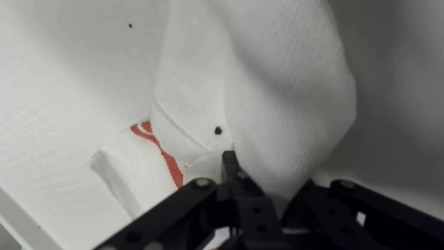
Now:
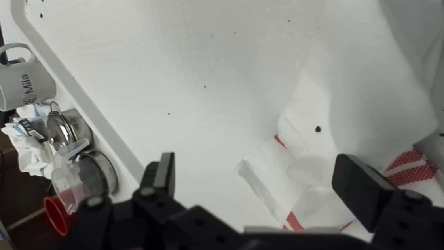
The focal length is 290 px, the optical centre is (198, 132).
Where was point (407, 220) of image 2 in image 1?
on the gripper
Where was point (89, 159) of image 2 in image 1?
out of view
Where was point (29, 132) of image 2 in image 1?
out of view
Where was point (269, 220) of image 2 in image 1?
out of view
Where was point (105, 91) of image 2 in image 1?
[84, 242]
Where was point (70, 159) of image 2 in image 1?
out of view
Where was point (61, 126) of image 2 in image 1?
out of view
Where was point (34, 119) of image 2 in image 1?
out of view
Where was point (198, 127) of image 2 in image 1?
out of view
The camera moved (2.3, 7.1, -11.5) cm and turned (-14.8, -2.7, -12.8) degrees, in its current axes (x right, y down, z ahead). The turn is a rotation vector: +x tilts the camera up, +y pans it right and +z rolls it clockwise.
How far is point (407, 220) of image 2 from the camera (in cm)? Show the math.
In image 1: it moves with the camera, so can't triangulate
Depth by eye ≈ 9.6 cm
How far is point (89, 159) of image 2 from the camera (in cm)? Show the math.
In image 1: out of view, so can't triangulate
Depth by eye ≈ 52.7 cm
